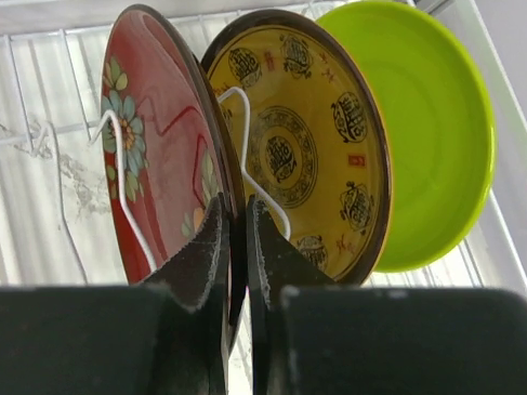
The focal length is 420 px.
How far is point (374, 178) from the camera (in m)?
0.174
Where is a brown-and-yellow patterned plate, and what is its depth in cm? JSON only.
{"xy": [318, 155], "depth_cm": 20.7}
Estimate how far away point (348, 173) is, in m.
0.191
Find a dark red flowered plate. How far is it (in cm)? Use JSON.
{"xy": [179, 160], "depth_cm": 18.1}
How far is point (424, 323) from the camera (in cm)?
3.3
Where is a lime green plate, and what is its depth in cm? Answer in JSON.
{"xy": [422, 76], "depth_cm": 21.7}
